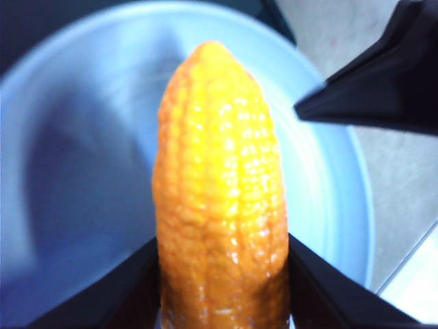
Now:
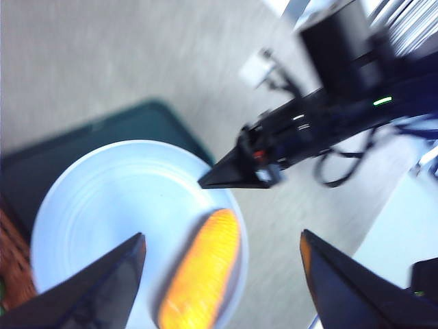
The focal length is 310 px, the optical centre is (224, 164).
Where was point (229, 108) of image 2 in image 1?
out of view
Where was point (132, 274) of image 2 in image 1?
on the gripper
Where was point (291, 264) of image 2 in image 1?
[373, 204]
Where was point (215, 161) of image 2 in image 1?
[298, 41]
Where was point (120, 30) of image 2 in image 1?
out of view
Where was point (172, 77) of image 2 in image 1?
out of view
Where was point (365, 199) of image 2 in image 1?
out of view
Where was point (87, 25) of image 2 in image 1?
out of view
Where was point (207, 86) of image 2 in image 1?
out of view
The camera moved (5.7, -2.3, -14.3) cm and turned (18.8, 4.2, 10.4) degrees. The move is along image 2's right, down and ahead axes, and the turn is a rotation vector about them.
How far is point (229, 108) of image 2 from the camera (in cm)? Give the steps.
In image 1: out of view, so can't triangulate
Estimated depth: about 63.1 cm
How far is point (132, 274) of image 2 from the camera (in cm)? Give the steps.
In image 1: it moves with the camera, so can't triangulate
Estimated depth: about 10.8 cm
